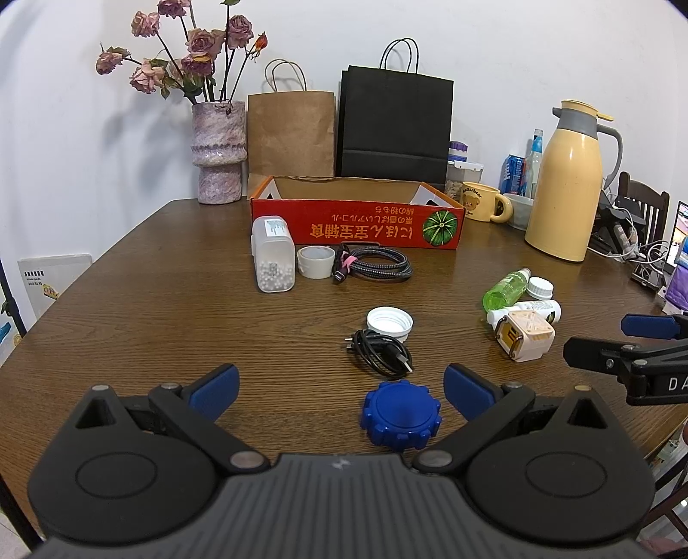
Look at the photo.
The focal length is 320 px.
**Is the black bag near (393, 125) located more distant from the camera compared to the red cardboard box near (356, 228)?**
Yes

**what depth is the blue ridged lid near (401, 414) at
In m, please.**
About 0.190 m

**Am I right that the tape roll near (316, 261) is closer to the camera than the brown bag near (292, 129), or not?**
Yes

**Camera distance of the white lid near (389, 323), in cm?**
About 28.2 cm

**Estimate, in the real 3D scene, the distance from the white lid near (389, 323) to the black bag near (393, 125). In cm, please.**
About 54.1 cm

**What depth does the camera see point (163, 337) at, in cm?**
About 26.5 cm

